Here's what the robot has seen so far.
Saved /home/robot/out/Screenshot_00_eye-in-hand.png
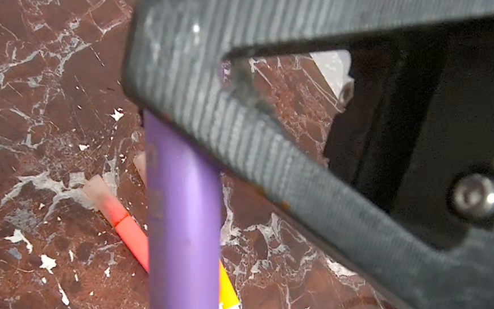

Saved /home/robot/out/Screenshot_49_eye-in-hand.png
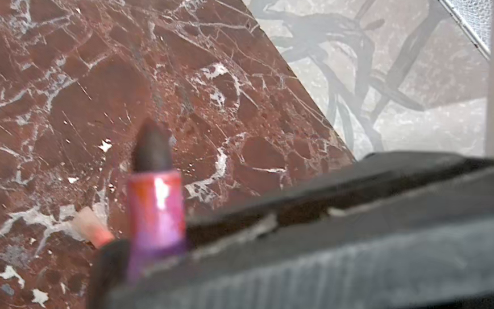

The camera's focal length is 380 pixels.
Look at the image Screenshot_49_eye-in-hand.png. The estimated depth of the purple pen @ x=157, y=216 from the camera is five centimetres.
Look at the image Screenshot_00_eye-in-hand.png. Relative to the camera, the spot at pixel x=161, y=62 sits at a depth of six centimetres.
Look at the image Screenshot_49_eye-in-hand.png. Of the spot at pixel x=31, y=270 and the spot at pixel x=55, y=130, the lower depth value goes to the spot at pixel x=31, y=270.
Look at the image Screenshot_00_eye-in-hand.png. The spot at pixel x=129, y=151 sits thirty-two centimetres from the camera.
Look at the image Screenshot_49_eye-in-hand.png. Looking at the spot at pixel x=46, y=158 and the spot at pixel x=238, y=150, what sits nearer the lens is the spot at pixel x=46, y=158.
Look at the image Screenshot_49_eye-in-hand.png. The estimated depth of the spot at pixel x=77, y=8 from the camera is forty-one centimetres.
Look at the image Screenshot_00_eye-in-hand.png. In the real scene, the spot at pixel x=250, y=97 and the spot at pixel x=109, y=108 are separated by twenty-eight centimetres, point to point.
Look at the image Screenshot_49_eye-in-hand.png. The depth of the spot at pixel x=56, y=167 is twenty-nine centimetres.
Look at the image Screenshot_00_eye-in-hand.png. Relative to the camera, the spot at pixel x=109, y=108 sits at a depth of thirty-three centimetres.
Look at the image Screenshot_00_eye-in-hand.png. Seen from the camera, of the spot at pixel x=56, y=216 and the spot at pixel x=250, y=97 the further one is the spot at pixel x=56, y=216.
